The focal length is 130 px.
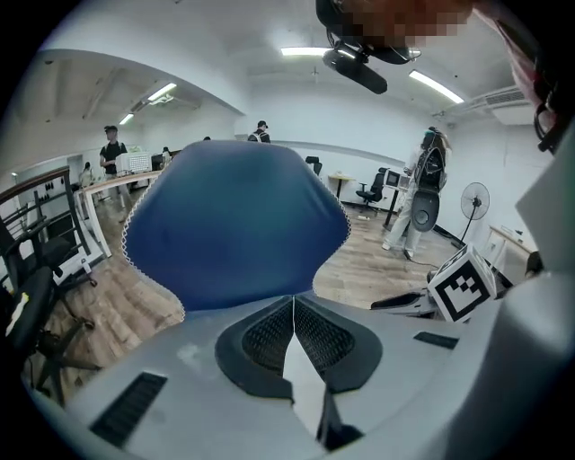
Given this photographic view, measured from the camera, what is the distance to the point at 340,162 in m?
2.955

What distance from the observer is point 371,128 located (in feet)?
7.882

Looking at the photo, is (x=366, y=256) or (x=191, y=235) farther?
(x=366, y=256)

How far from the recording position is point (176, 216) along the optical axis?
0.603 ft

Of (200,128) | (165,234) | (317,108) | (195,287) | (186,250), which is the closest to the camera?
(165,234)

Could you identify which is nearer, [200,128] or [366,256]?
[366,256]

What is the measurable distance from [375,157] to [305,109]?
199.8 centimetres

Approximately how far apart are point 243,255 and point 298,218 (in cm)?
14.1

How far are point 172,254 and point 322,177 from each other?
3.454m

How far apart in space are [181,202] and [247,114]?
381.9 cm

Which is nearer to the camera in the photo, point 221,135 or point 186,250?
point 186,250

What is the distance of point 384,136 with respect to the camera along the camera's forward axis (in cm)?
240.7

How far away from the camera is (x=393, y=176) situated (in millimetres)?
1688

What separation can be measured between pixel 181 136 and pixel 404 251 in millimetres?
6011

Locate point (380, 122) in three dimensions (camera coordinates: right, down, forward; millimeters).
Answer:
(2077, -2469, 2287)

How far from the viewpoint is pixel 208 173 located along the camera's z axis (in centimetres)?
21.2

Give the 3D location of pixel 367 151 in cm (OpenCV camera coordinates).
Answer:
(180.0, -184.0, 267.1)

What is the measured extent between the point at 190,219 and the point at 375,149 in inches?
147.20

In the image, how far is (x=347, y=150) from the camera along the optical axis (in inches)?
110.09

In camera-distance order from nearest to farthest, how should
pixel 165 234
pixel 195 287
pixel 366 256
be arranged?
1. pixel 165 234
2. pixel 195 287
3. pixel 366 256

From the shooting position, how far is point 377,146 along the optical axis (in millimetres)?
2562

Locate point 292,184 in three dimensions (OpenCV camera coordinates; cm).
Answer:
(0.5, -9.8, 28.6)

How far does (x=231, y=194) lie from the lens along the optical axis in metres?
0.233
